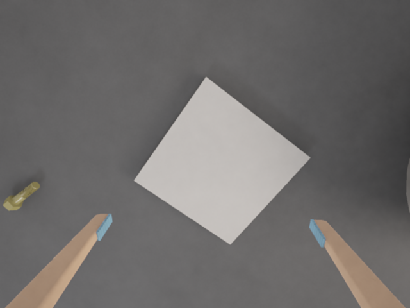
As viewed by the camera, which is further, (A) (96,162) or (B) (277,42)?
(A) (96,162)

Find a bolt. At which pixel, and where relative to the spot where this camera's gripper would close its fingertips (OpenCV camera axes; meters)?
(20, 198), offset (-0.134, -0.003, 0.042)

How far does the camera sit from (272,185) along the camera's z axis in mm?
156

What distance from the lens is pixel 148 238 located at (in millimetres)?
180

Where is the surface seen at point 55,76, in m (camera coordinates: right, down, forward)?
(-0.095, -0.049, 0.149)

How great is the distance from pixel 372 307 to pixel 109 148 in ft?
0.515

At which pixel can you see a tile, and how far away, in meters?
(220, 163), 0.153 meters

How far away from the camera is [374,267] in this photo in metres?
0.179

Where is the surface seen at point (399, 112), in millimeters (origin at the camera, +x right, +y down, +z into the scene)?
(122, -26, 146)

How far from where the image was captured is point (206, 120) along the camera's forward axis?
145 mm

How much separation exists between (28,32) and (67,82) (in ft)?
0.115

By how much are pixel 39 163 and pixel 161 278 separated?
5.05 inches

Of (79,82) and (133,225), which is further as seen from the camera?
(133,225)

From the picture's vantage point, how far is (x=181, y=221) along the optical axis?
17.5 cm

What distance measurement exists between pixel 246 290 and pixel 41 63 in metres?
0.221

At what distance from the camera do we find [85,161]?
16.4 cm

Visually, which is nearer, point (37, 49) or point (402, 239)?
point (37, 49)

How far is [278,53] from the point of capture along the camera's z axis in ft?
0.457

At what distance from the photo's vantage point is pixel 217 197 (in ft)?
0.525
